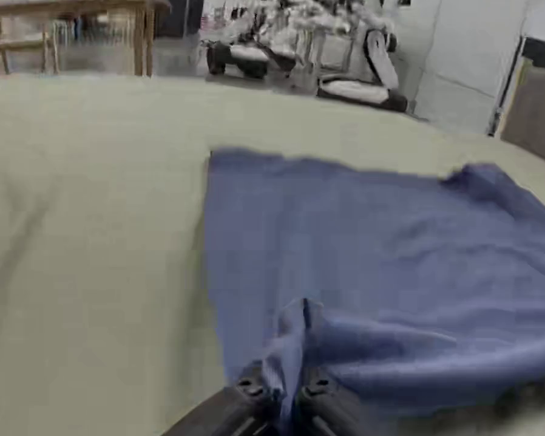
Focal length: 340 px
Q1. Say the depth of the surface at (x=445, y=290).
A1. 30.0 cm

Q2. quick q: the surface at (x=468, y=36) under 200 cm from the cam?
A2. no

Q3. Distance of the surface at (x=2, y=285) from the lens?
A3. 21.2 cm

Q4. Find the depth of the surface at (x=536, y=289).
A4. 32.0 cm

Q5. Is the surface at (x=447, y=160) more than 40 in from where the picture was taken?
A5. no

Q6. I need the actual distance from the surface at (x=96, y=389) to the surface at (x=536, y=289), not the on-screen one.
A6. 43.6 cm

